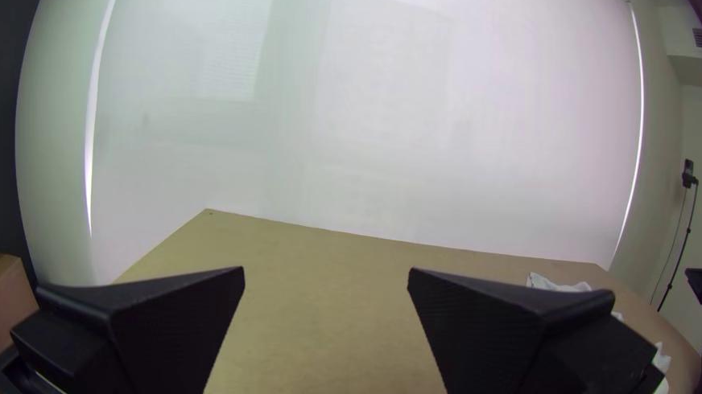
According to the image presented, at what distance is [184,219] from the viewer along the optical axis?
21.46 inches

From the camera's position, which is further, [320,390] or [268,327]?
[268,327]

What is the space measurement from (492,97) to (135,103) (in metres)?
0.822

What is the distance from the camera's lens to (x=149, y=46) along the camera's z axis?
0.441 metres

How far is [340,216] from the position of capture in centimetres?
57.9

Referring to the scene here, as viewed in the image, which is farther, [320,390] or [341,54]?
[341,54]

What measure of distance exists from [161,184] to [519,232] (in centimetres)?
89.3

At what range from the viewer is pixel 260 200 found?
0.554 metres

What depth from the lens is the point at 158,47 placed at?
44.6 cm

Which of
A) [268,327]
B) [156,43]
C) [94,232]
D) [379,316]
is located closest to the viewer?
[268,327]

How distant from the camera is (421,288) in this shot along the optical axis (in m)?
0.099

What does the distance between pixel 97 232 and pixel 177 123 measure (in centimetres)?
41.9

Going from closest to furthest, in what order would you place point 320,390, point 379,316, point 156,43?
point 320,390
point 379,316
point 156,43

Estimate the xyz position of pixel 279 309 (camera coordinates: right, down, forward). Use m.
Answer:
(-0.081, 0.131, 0.298)

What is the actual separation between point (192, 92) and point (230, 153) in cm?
16.5

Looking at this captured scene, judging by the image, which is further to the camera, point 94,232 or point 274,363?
point 94,232

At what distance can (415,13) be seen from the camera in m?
0.497

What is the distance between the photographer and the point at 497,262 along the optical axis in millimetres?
565

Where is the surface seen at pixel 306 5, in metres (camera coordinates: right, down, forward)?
(-0.083, -0.399, 0.470)

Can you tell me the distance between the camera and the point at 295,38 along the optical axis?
0.486 metres

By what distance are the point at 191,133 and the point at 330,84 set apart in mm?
308

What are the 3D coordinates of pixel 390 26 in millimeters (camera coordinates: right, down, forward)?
(90, -355, 499)

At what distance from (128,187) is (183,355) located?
672 millimetres
